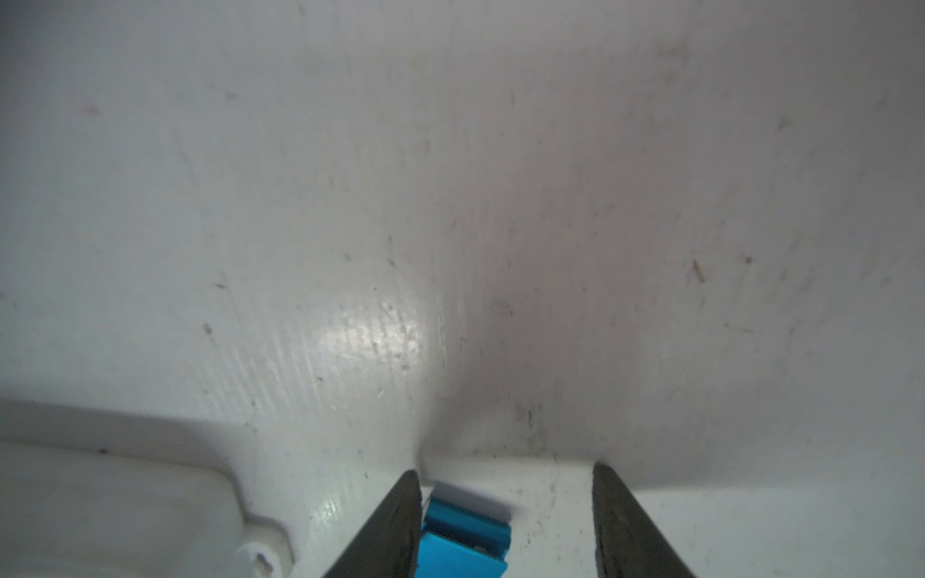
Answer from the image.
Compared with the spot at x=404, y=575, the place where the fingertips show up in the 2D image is higher.
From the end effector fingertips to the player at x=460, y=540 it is 1.8 cm.
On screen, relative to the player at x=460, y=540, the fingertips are higher.
